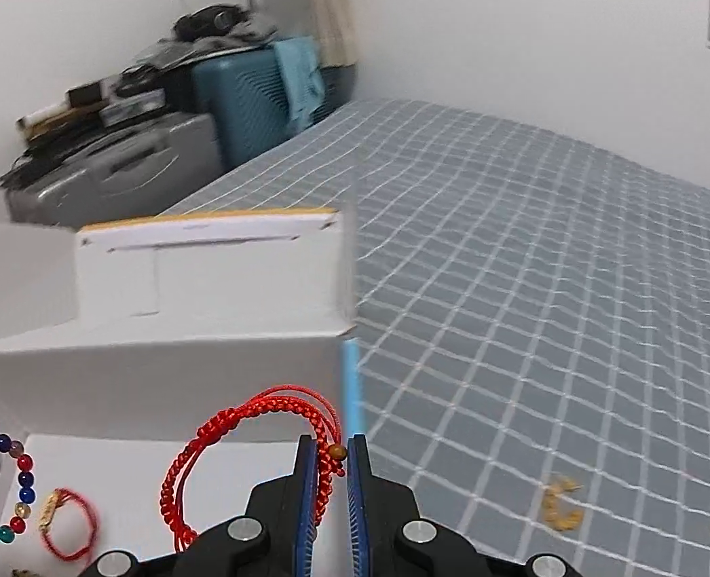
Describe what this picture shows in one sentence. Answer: A black two-fingered gripper holds a red braided bracelet over an open white box with other bracelets in it, next to a grey checked fabric surface with suitcases in the background.
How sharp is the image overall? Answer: It is a little soft, with the background less clear than the red bracelet and gripper.
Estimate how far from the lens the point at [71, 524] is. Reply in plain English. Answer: The photo places the point at [71, 524] at a depth of 0.242 m.
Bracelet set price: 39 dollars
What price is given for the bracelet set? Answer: 39 dollars
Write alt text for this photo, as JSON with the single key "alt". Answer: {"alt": "Robot gripper holding a red braided bracelet above an open white box, with a grey checked cover and suitcases behind"}
